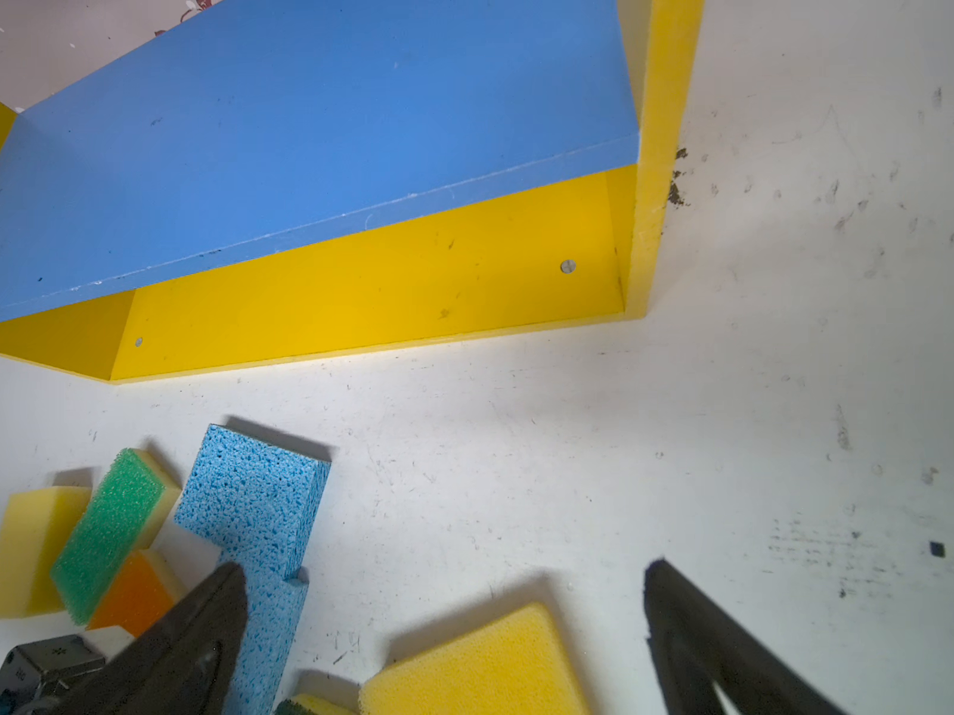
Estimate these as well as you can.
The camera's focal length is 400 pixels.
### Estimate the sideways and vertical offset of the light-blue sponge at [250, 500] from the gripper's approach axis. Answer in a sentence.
Aligning the claw with the light-blue sponge at [250, 500] in the gripper frame takes 0.143 m left and 0.140 m down.

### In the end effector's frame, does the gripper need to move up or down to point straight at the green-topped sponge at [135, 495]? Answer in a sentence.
In the tool frame, the vertical direction toward the green-topped sponge at [135, 495] is down.

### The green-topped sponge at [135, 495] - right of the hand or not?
nope

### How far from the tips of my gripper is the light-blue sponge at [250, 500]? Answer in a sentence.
From the fingertips, the distance to the light-blue sponge at [250, 500] comes to 0.256 m.

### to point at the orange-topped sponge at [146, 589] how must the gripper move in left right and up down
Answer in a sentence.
Lining the jaws up with the orange-topped sponge at [146, 589] requires a translation of 0.225 m left and 0.202 m down.

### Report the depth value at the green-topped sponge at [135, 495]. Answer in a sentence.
The distance between the lens and the green-topped sponge at [135, 495] is 0.339 m.

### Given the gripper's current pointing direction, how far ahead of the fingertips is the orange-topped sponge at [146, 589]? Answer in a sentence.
Measured along the approach axis, the fingertips are short of the orange-topped sponge at [146, 589] by 0.138 m.

